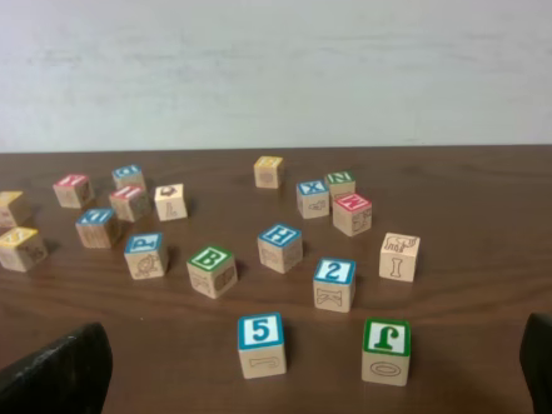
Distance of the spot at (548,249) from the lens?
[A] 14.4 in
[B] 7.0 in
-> A
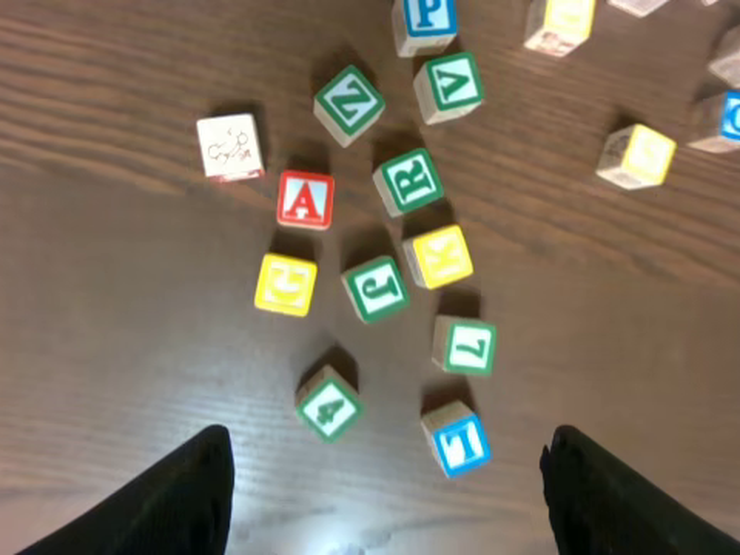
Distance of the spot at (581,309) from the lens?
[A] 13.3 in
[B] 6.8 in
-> A
